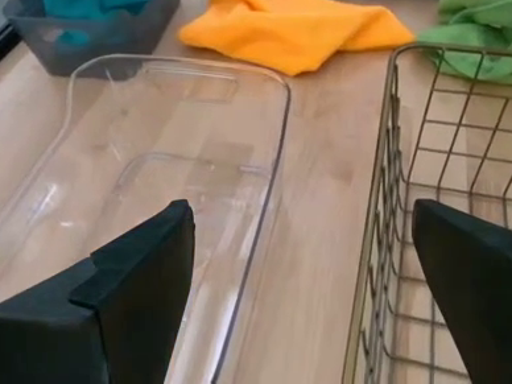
How far is the fingertip position from the orange towel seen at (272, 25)? -> 14.6 inches
